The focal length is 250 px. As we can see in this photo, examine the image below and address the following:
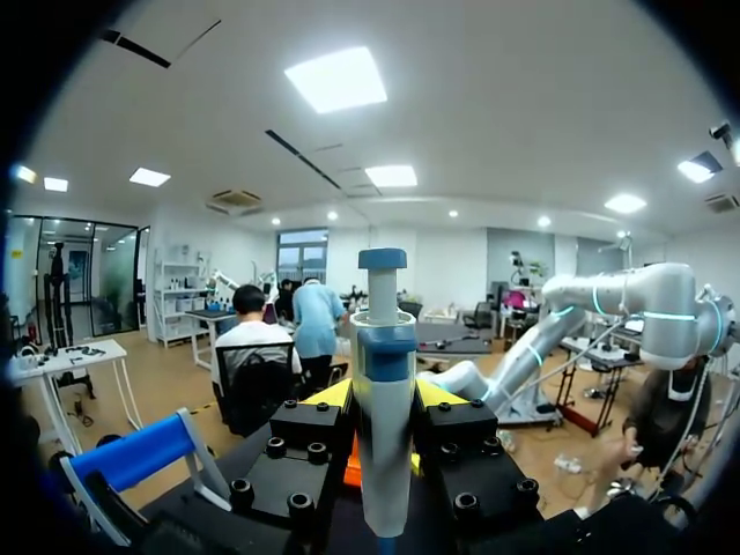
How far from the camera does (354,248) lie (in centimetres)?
555.4

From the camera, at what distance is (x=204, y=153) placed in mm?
1893

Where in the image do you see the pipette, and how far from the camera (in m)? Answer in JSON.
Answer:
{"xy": [384, 428], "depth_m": 0.087}

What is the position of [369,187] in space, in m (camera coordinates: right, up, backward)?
(-0.195, 1.538, -3.491)

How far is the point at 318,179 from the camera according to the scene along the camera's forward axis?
313.1 cm

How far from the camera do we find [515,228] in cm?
478.6

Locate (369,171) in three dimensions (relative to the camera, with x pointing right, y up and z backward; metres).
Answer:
(-0.162, 1.482, -2.836)

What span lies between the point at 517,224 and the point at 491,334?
2335 millimetres

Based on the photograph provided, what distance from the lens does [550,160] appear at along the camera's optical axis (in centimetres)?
196.5

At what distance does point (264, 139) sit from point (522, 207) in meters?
3.846

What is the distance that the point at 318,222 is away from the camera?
523.9cm

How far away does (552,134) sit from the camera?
1.523 metres

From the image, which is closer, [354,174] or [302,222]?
[354,174]

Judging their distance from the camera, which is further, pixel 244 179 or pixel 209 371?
pixel 244 179

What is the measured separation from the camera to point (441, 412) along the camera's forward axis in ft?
0.261

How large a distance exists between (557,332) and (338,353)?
3611mm

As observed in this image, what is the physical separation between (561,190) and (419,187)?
2162 mm
